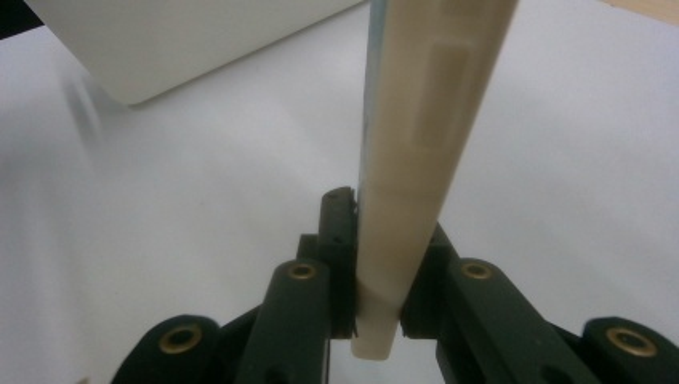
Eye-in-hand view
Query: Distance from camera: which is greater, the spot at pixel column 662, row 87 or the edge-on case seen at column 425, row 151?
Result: the spot at pixel column 662, row 87
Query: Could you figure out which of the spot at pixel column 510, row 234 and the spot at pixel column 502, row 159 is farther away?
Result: the spot at pixel column 502, row 159
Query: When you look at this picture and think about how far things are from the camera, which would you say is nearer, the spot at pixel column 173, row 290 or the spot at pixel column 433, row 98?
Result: the spot at pixel column 433, row 98
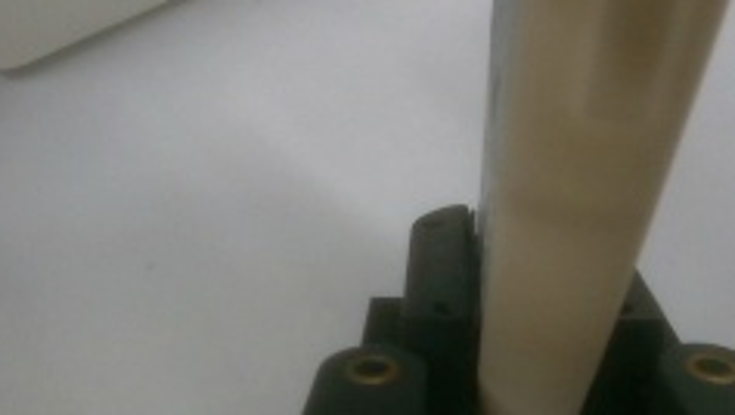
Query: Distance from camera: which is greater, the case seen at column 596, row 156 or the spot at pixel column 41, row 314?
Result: the spot at pixel column 41, row 314
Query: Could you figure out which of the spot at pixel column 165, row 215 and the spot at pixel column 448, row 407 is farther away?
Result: the spot at pixel column 165, row 215
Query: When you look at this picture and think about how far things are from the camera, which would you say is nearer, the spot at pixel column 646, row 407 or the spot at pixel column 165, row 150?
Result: the spot at pixel column 646, row 407
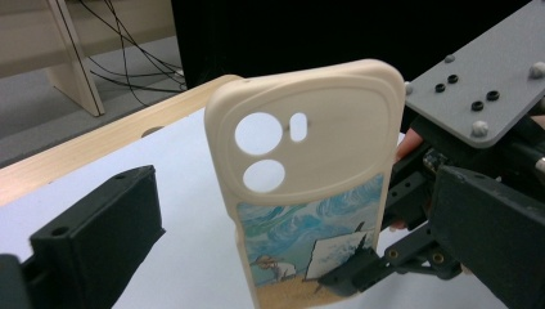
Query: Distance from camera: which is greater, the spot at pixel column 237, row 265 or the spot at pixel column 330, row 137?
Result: the spot at pixel column 237, row 265
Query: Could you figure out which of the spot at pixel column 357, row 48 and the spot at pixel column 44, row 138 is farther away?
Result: the spot at pixel column 44, row 138
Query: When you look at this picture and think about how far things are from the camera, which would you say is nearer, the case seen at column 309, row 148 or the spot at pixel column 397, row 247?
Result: the case seen at column 309, row 148
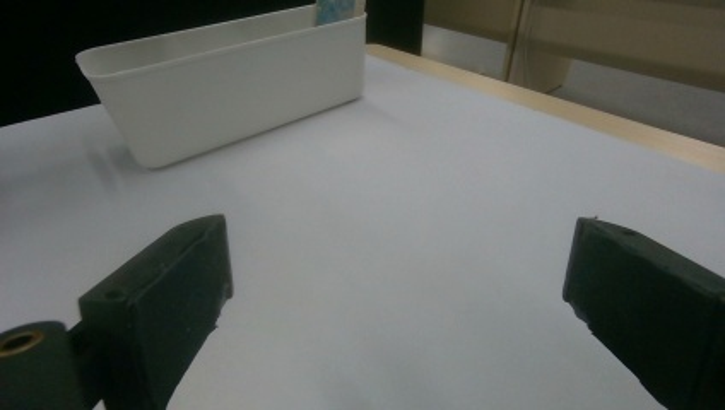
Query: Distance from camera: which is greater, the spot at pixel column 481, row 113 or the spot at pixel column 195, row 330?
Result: the spot at pixel column 481, row 113
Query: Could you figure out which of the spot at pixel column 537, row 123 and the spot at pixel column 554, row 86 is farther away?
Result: the spot at pixel column 554, row 86
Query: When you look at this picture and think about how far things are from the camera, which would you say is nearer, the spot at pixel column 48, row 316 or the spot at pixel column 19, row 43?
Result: the spot at pixel column 48, row 316
